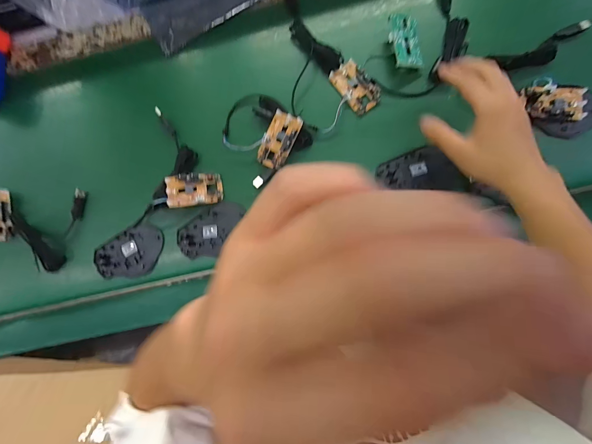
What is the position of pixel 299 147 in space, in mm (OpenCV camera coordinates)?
(5, -111, 430)

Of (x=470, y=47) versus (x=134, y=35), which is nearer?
(x=134, y=35)

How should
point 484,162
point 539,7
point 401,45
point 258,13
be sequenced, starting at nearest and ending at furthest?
point 484,162 → point 401,45 → point 258,13 → point 539,7

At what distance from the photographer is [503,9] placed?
0.64m

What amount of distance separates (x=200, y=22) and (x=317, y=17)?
0.20 metres

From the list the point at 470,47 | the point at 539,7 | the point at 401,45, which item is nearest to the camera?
the point at 401,45

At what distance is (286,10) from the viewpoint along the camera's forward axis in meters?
0.48

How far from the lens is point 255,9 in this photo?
48.4 cm

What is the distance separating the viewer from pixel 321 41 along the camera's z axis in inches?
17.86

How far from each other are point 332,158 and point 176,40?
34.1 cm

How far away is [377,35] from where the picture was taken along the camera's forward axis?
44.8 cm

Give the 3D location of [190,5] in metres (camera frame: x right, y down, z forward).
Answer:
(-0.178, -0.366, 0.488)

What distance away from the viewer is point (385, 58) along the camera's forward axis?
0.45 metres

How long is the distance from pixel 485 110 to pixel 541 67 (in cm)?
23.2

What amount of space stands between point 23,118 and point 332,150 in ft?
1.85

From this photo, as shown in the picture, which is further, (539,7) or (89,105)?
(539,7)

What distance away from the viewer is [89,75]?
50.3cm

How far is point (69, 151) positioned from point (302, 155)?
1.422ft

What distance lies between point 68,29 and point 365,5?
0.51 metres

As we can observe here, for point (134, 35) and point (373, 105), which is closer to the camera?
point (373, 105)

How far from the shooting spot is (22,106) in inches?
20.45

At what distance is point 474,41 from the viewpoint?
705 millimetres

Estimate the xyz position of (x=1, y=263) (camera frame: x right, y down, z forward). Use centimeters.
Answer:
(-51.0, 7.2, 49.9)
